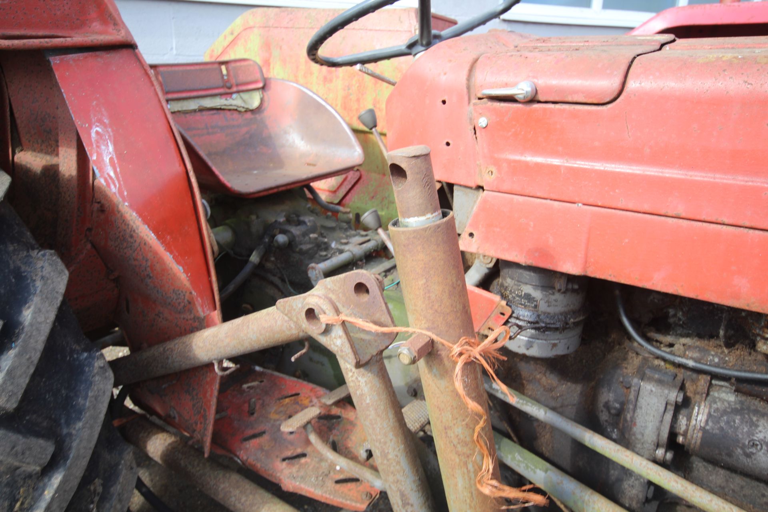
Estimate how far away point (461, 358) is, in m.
0.761
